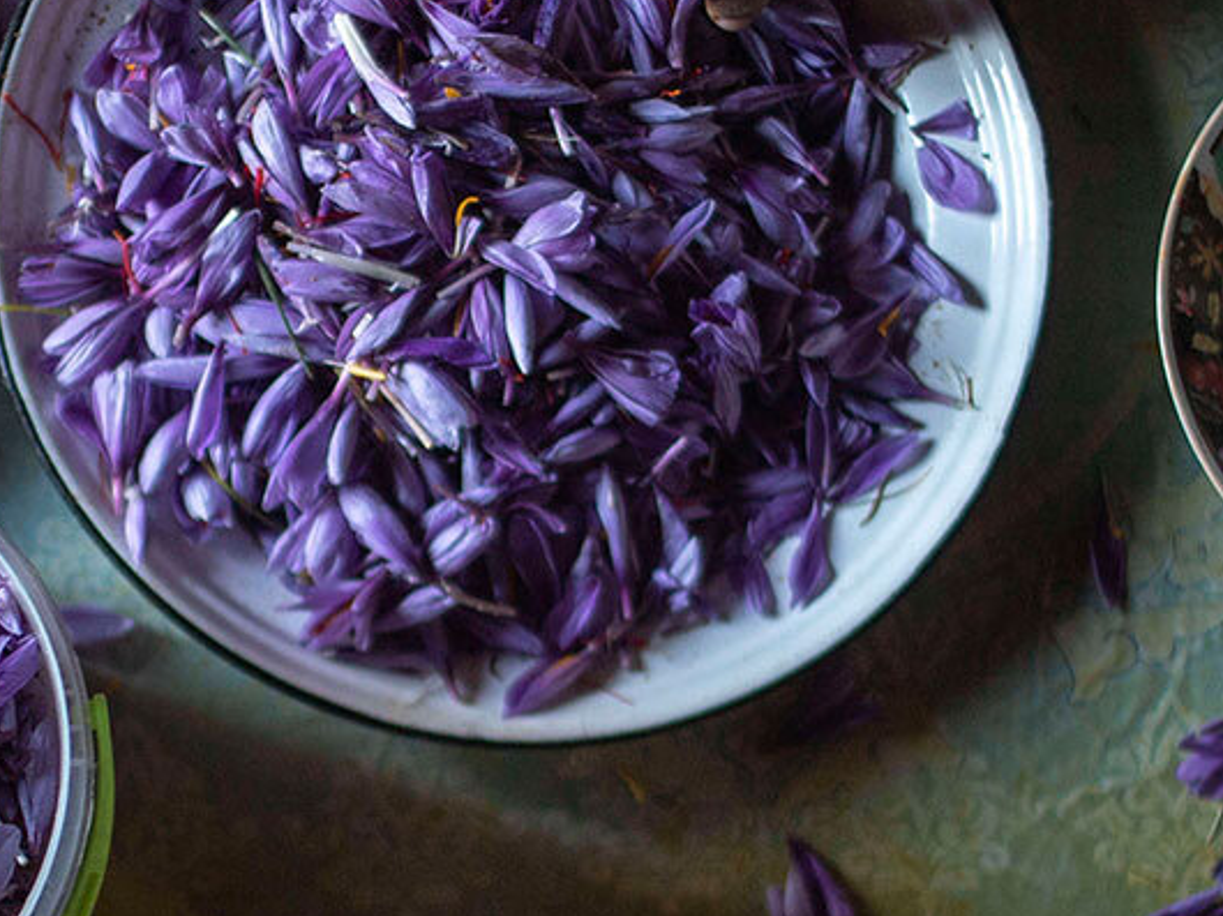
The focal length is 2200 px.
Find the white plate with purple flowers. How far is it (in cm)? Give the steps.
Location: (499, 261)
Edge pixels: (12, 65), (988, 458)
Apparent size = √((988 - 12)² + (458 - 65)²) = 1052 px
True size ≈ 32.6 cm
Distance = focal length × true size / apparent size = 2200 × 32.6 / 1052 = 68.2 cm
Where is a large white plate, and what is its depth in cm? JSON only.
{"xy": [947, 335], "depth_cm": 70.6}
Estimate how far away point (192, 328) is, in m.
0.672
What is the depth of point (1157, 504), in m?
0.761
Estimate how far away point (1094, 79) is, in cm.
77.3
